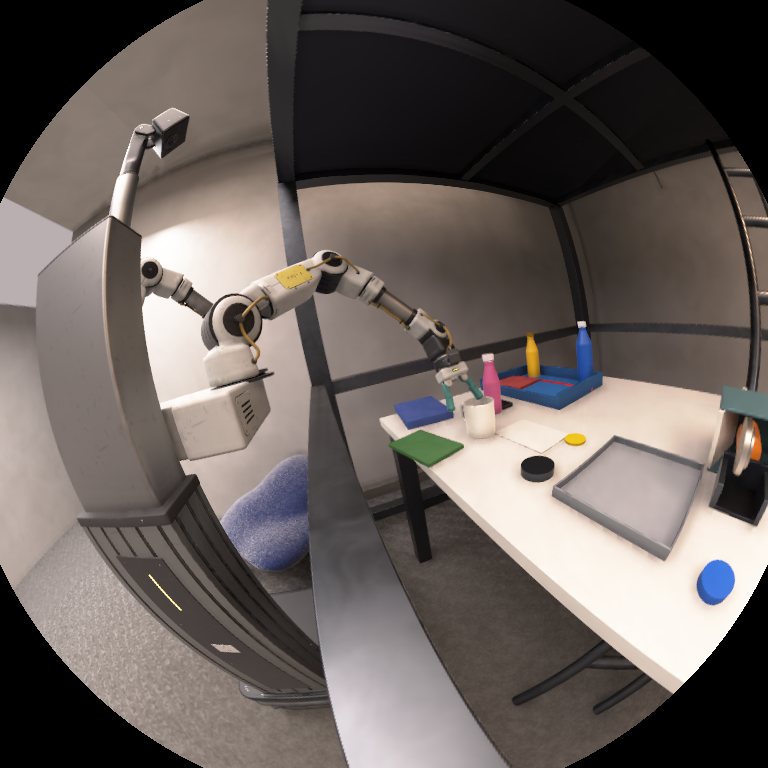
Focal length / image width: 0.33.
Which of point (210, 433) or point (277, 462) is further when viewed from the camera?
point (277, 462)

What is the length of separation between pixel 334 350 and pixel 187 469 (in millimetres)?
1298

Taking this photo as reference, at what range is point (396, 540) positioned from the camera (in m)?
1.179

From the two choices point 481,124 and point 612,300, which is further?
point 612,300

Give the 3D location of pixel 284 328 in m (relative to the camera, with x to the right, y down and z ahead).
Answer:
(-0.578, -0.322, 1.387)

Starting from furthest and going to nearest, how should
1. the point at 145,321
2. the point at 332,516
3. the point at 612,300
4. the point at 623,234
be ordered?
1. the point at 612,300
2. the point at 623,234
3. the point at 145,321
4. the point at 332,516

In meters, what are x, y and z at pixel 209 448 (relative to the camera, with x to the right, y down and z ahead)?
(-0.229, 0.085, 0.275)

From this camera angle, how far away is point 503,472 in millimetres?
431

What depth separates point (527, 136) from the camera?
68.2 centimetres

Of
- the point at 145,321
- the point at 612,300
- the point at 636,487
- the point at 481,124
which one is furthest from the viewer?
the point at 612,300

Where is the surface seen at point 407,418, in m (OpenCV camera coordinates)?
(0.072, 0.106, 0.776)

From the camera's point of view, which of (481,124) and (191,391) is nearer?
(481,124)

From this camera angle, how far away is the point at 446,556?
3.263 feet

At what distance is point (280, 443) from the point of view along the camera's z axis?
1.461 m

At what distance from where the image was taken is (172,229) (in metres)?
1.059

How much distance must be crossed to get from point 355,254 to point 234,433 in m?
1.441

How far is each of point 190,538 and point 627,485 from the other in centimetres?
62.7

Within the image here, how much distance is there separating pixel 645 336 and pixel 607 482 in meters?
2.748

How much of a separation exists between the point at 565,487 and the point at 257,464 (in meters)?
1.602

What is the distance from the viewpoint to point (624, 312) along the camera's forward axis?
1.792 m

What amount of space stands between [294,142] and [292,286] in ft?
2.762

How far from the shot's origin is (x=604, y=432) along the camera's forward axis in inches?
16.80

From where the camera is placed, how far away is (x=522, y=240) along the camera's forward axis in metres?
1.770
